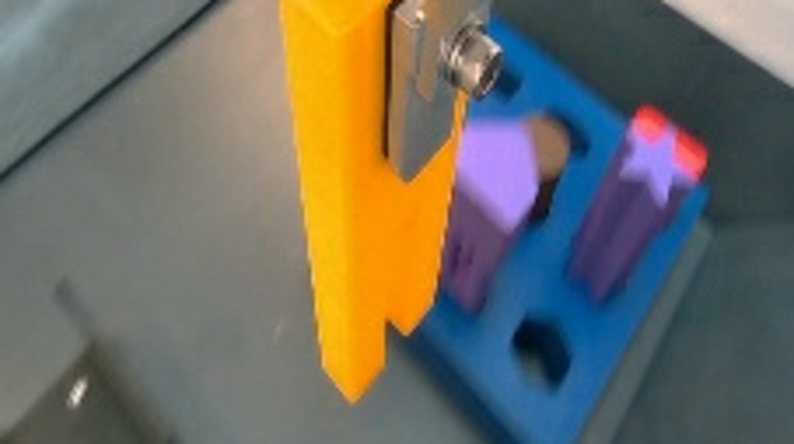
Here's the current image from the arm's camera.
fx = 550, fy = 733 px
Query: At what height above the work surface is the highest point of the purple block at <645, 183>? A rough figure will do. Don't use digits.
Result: Fifteen centimetres.
